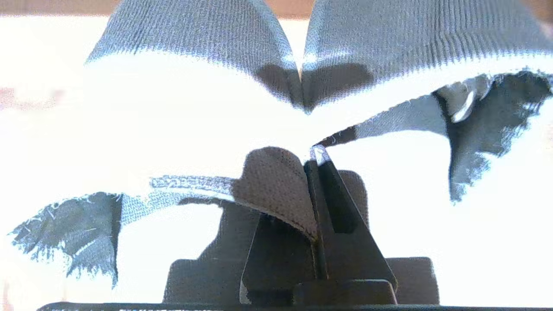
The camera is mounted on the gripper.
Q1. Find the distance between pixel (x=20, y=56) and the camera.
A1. 43.7 centimeters.

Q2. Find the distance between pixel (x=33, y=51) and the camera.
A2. 43.8 centimeters.

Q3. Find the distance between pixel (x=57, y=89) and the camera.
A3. 43.8 centimeters.

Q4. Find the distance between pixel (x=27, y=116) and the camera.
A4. 43.7 centimeters.

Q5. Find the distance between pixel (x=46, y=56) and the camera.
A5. 43.8 centimeters.

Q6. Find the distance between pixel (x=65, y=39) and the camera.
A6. 44.0 centimeters.

